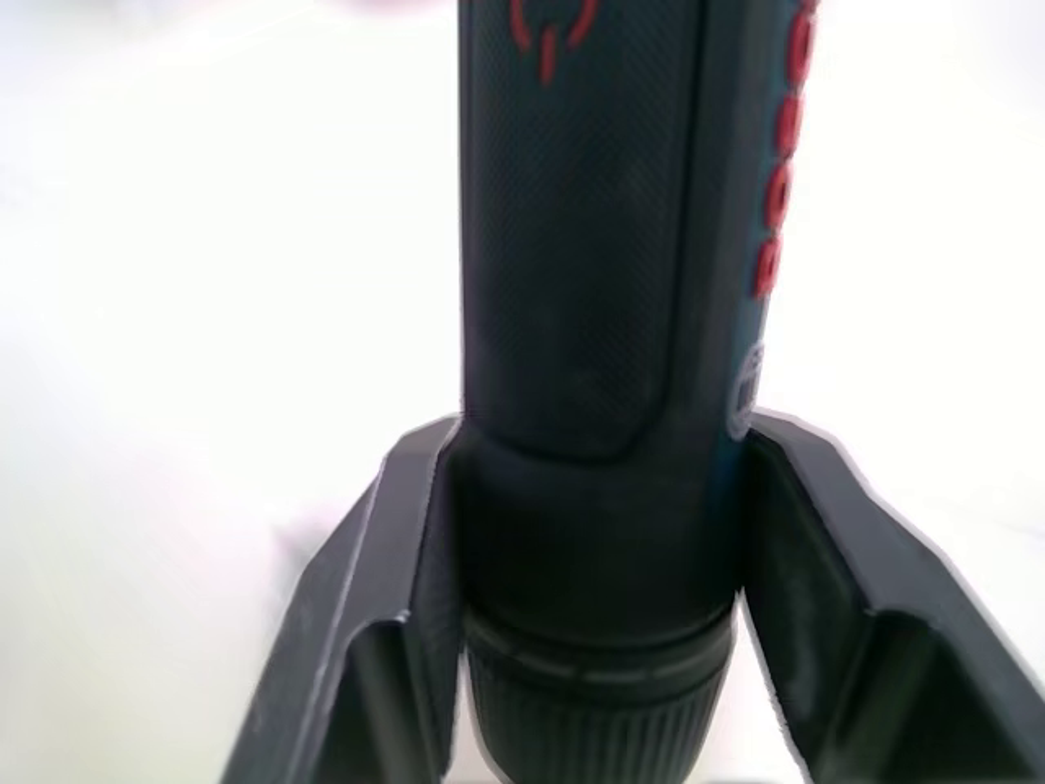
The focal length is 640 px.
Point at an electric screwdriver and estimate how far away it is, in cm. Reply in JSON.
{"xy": [629, 129], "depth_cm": 5.6}
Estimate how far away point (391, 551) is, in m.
0.062
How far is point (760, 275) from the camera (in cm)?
6.5
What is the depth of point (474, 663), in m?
0.085
